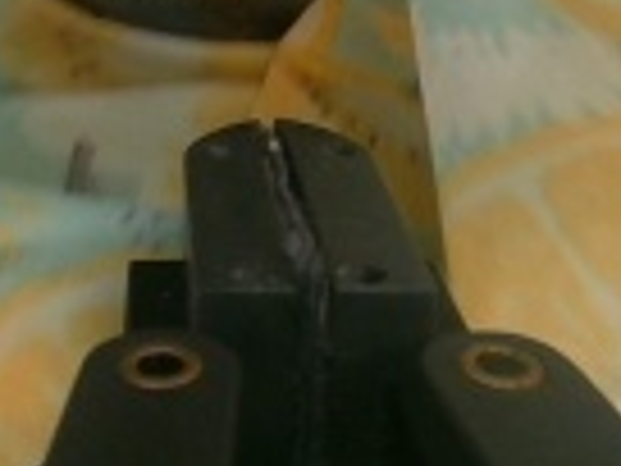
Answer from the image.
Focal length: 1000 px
The spot at x=38, y=422 is at a depth of 11.6 cm.
The Euclidean distance from the spot at x=271, y=139 to the spot at x=289, y=358 measures 4.2 cm.
From where the picture was taken, the spot at x=312, y=285 is about 8.2 cm away.
The spot at x=38, y=422 lies at a distance from the spot at x=522, y=171 of about 6.6 cm.
Looking at the spot at x=267, y=93 and the spot at x=271, y=139, what sits nearer the lens is the spot at x=271, y=139.
The photo places the spot at x=289, y=358 at a depth of 8.1 cm.
Of the spot at x=522, y=171 and the spot at x=372, y=244, nearest the camera position is the spot at x=372, y=244.
